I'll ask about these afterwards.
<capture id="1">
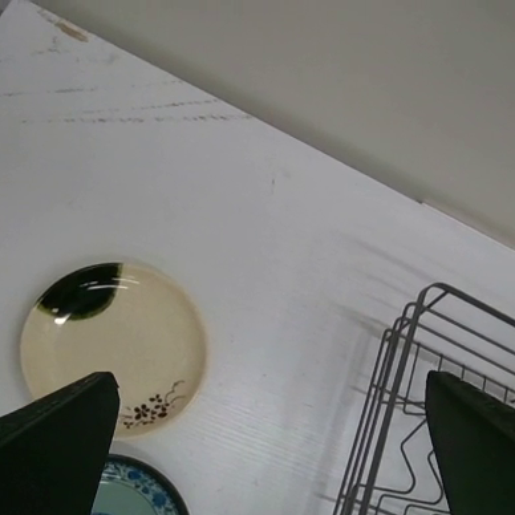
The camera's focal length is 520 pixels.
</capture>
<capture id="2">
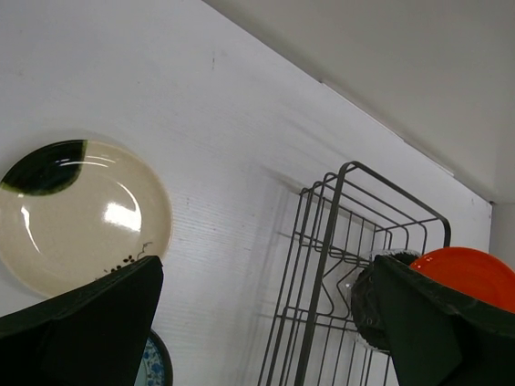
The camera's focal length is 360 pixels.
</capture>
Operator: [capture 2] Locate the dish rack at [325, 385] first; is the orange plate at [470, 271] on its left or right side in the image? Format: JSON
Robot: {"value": "right"}
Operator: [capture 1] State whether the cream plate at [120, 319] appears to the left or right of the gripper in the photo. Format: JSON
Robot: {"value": "left"}
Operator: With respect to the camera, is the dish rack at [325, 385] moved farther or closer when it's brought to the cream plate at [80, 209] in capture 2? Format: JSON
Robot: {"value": "closer"}
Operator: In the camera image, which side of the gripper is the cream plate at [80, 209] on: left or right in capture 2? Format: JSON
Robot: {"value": "left"}
